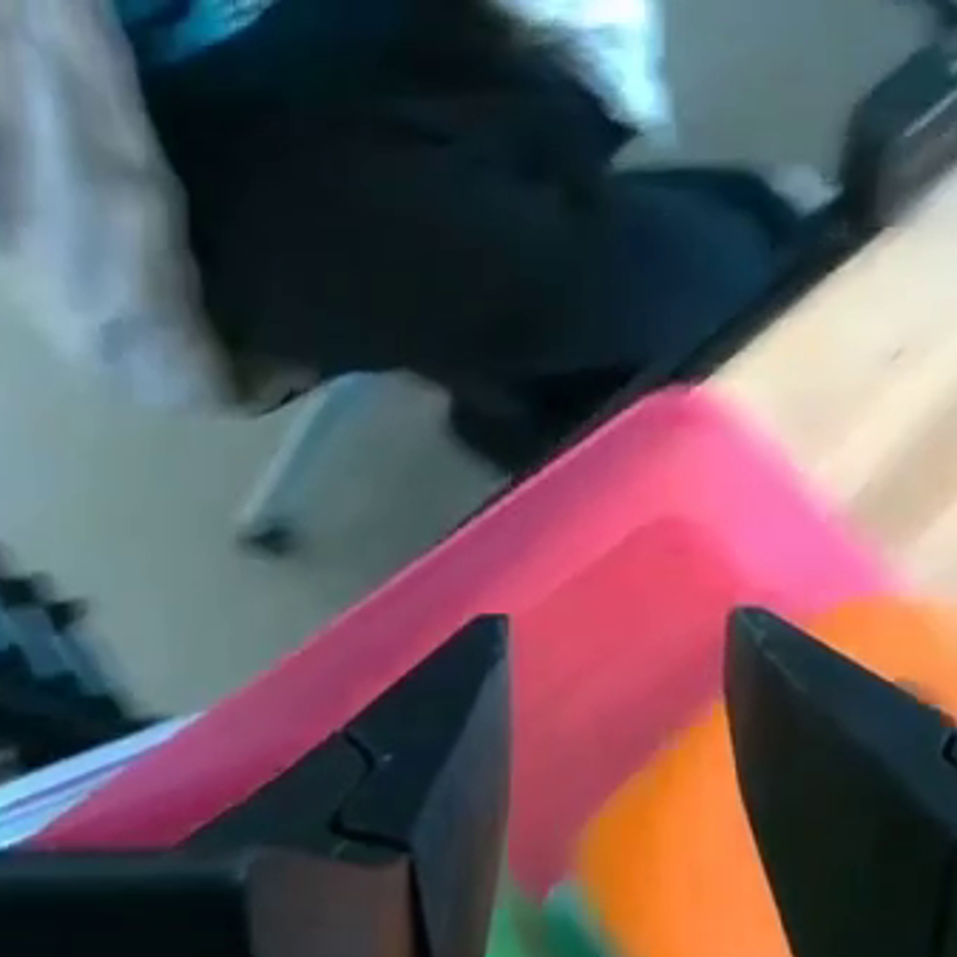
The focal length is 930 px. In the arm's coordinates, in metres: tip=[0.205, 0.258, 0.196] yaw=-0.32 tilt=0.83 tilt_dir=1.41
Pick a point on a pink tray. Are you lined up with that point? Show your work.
Pink tray: at (663, 529)
Where the gripper would land if lowered vertically: (672, 765)
Gap right in the picture ≈ -0.006 m
Gap up in the picture ≈ 0.109 m
Picture right, in the arm's axes = (cos(yaw), sin(yaw)) = (cos(-0.32), sin(-0.32)) = (0.949, -0.315)
Picture up, in the arm's axes = (-sin(yaw), cos(yaw)) = (0.315, 0.949)
Move = gap right * picture right + gap up * picture up = -0.006 * (0.949, -0.315) + 0.109 * (0.315, 0.949) = (0.029, 0.105) m
Target = tip + move = (0.205, 0.258) + (0.029, 0.105) = (0.234, 0.363) m
Length of the move = sqrt(0.029^2 + 0.105^2) = 0.109 m
Lined up (within 0.02 m)? 0.109 >= 0.02, so no
